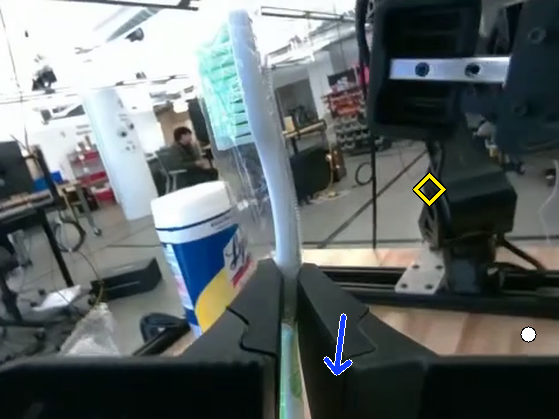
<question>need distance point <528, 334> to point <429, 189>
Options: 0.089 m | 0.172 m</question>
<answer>0.172 m</answer>
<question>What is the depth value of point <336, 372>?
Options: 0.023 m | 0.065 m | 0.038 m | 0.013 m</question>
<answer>0.065 m</answer>
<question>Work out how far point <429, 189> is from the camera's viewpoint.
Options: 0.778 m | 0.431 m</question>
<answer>0.431 m</answer>
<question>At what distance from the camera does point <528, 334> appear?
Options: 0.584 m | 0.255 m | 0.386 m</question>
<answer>0.386 m</answer>
